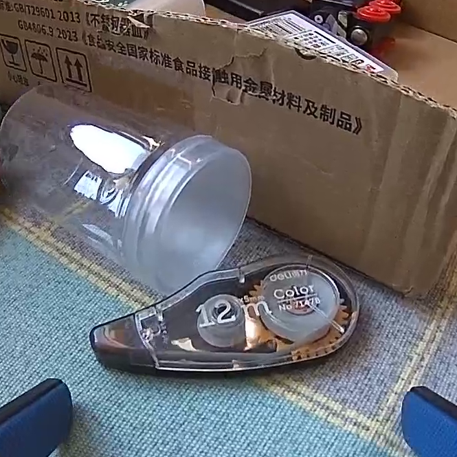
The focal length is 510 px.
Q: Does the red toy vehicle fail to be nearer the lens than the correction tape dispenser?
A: yes
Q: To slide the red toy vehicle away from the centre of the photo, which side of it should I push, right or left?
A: left
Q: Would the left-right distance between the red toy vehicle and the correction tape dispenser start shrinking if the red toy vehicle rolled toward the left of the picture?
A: yes
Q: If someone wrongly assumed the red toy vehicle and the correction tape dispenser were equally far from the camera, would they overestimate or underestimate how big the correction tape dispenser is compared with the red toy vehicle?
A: overestimate
